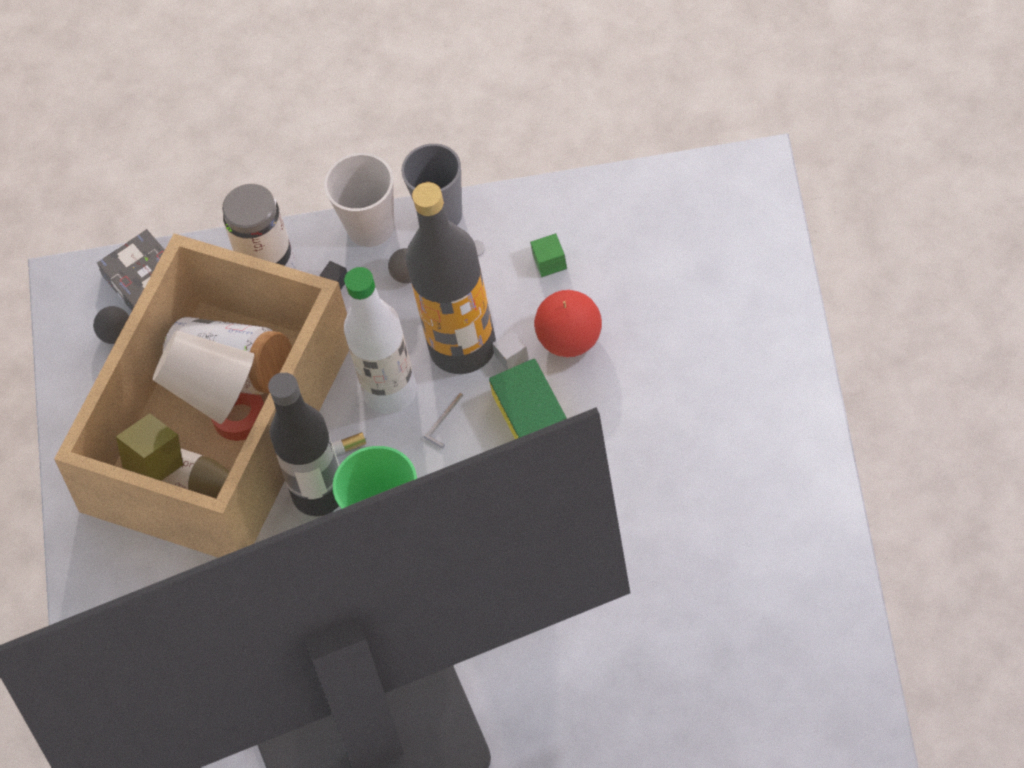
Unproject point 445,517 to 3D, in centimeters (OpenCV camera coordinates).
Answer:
(-6.2, 12.5, 308.7)

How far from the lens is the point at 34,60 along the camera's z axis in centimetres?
509.8

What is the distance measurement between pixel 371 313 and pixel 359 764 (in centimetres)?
47.3

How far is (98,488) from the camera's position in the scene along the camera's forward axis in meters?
3.513

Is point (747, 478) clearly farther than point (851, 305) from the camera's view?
No

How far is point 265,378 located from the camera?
11.676ft

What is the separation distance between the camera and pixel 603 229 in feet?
12.157

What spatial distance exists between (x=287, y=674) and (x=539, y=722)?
318mm

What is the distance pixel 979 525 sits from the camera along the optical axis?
451.5 cm

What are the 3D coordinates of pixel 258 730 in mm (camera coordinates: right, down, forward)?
(-253, 346, 3291)

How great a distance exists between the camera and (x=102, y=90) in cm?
505.4

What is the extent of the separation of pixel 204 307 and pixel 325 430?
327 millimetres

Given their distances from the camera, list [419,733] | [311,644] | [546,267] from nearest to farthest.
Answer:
[311,644], [419,733], [546,267]

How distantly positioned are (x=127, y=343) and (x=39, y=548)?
3.824 feet

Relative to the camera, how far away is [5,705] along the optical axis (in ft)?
14.889

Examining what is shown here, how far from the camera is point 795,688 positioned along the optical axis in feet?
11.138
